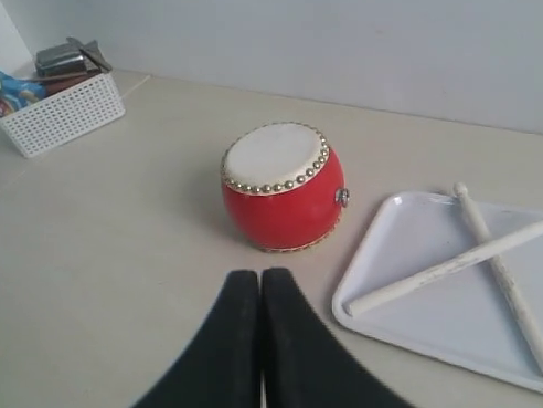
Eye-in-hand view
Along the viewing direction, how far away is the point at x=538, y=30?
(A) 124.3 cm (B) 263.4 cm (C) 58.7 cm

(C) 58.7 cm

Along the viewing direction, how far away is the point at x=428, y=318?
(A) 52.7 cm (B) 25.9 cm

(A) 52.7 cm

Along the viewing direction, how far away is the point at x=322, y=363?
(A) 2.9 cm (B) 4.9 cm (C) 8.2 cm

(C) 8.2 cm

